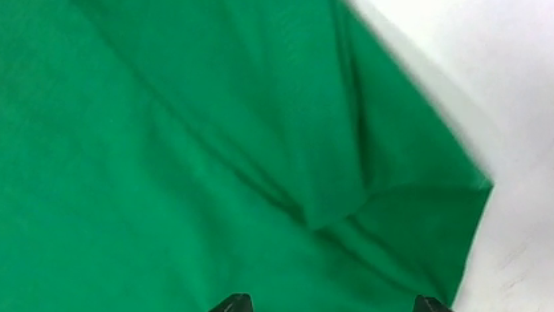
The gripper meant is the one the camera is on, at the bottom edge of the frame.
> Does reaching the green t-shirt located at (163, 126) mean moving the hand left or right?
left
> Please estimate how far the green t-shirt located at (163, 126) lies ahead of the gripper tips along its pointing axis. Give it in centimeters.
7.2
